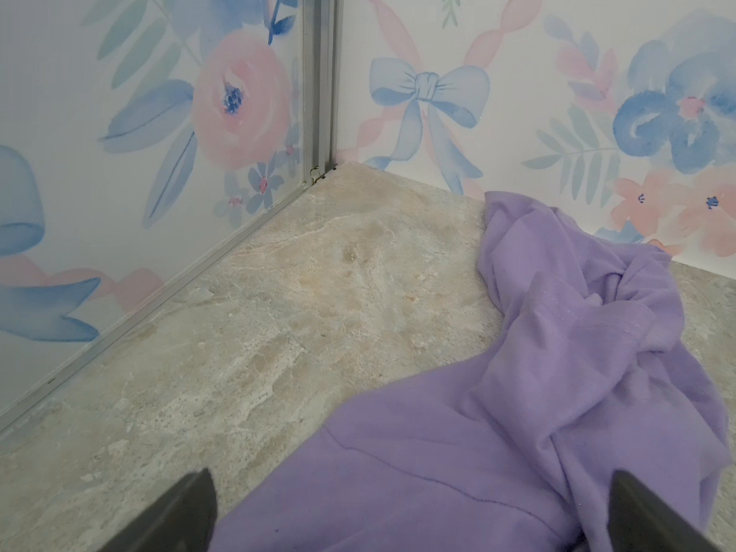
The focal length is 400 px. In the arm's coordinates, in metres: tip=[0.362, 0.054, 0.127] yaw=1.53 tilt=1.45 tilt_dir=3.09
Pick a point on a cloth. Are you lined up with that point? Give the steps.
Cloth: at (439, 503)
Going straight down, the gripper lands: below the image
Offset right in the image ≈ 0.033 m
Offset up in the image ≈ 0.057 m
Image right, in the arm's axes = (cos(yaw), sin(yaw)) = (cos(1.53), sin(1.53)) = (0.041, 0.999)
Image up, in the arm's axes = (-sin(yaw), cos(yaw)) = (-0.999, 0.041)
Move = offset right * image right + offset up * image up = 0.033 * (0.041, 0.999) + 0.057 * (-0.999, 0.041) = (-0.056, 0.035) m
New position = tip + move = (0.362, 0.054) + (-0.056, 0.035) = (0.306, 0.089) m
Length of the move = sqrt((-0.056)^2 + 0.035^2) = 0.066 m
Lined up (within 0.02 m)? 0.066 >= 0.02, so no
